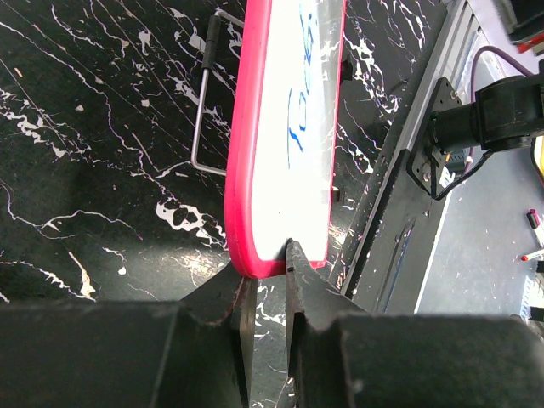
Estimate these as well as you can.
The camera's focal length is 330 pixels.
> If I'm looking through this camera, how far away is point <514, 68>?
69cm.
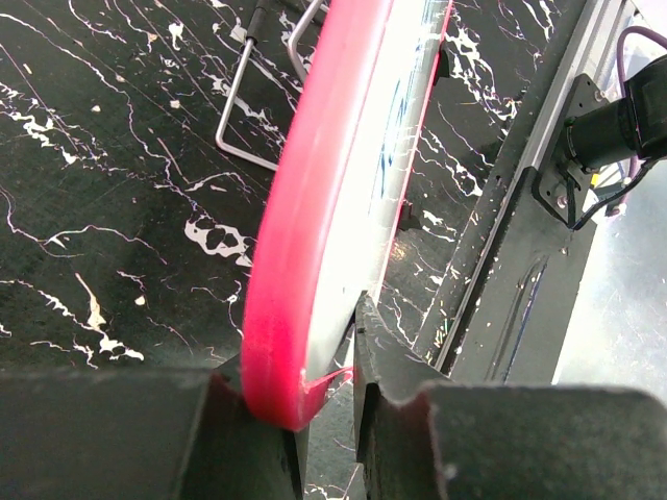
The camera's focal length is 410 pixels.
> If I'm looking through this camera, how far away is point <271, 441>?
7cm.
